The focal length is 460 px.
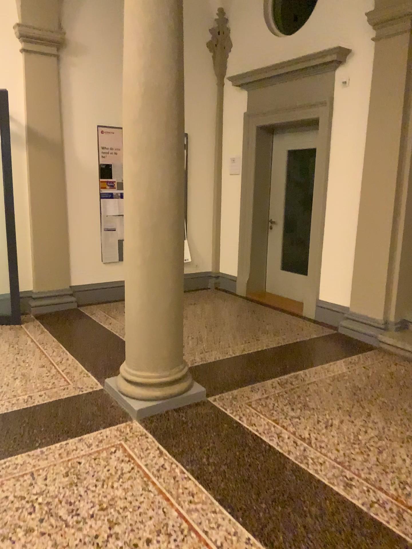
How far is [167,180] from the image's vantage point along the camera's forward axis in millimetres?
2826

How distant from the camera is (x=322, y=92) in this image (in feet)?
15.6

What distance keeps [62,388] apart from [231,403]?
3.90 feet

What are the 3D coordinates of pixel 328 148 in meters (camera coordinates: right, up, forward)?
(1.26, 1.24, 4.68)

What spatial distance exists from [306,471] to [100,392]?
147 cm

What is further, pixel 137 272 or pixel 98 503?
pixel 137 272

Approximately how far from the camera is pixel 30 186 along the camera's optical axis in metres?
4.80

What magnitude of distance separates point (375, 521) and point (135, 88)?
2.53 meters

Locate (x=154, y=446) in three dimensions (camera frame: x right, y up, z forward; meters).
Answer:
(-0.28, -0.98, 2.53)

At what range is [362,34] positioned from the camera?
4250 millimetres

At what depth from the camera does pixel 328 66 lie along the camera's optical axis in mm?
4598

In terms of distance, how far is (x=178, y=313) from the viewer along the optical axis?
123 inches

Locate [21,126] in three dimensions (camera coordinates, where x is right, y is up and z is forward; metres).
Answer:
(-1.83, 1.42, 4.55)

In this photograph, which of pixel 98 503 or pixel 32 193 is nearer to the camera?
pixel 98 503

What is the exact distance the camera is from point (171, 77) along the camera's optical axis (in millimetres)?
2770

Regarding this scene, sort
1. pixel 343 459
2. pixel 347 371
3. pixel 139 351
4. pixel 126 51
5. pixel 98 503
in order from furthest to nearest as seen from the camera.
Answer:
pixel 347 371
pixel 139 351
pixel 126 51
pixel 343 459
pixel 98 503

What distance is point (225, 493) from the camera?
7.11 ft

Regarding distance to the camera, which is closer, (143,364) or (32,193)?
(143,364)

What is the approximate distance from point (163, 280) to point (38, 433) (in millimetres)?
1152

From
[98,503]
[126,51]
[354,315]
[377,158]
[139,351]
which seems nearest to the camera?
[98,503]

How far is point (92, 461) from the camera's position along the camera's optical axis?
2.38 metres

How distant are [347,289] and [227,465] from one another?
2775 millimetres

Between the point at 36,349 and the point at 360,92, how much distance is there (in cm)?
379
